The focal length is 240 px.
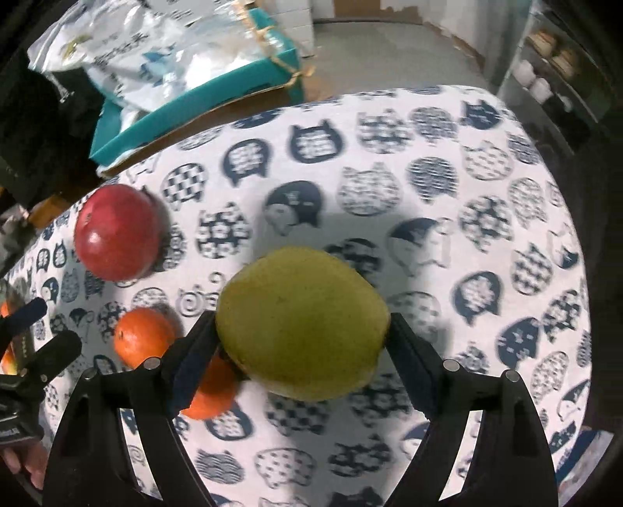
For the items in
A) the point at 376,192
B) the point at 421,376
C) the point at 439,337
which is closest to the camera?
the point at 421,376

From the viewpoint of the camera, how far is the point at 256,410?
0.132 metres

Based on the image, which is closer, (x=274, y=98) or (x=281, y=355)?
(x=281, y=355)

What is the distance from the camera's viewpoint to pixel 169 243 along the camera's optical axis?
16.7 centimetres

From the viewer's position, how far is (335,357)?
0.291 feet

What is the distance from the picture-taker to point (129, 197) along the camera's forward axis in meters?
0.128

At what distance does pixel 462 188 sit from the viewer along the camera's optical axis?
141 mm

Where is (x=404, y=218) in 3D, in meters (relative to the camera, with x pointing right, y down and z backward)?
(0.069, -0.023, -0.148)

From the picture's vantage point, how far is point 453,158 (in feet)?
0.476

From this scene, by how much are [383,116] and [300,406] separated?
0.691 ft

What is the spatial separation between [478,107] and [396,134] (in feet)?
0.321

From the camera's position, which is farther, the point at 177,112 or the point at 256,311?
the point at 177,112

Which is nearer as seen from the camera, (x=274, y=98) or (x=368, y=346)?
(x=368, y=346)

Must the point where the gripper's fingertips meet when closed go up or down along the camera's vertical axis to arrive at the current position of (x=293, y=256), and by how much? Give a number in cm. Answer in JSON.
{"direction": "up", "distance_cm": 3.5}

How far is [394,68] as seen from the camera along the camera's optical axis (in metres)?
0.708

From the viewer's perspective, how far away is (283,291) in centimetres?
9.4

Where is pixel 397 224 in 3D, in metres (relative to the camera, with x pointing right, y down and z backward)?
(0.063, -0.018, -0.149)

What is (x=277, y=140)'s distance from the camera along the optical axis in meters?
0.157

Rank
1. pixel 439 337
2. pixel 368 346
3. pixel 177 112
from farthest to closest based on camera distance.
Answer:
1. pixel 177 112
2. pixel 439 337
3. pixel 368 346

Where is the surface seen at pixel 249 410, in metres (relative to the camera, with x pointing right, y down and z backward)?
(-0.034, 0.105, -0.133)

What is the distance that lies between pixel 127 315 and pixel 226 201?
0.108 metres

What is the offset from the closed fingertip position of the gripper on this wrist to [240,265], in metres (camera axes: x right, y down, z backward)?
(-0.042, -0.028, -0.029)

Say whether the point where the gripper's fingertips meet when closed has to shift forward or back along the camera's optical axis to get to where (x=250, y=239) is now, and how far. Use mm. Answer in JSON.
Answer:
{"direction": "forward", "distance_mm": 30}

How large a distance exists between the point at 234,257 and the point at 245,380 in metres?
0.084

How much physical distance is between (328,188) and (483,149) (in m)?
0.133

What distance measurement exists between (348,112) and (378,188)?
6.3 centimetres

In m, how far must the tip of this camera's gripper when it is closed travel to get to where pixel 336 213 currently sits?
0.070
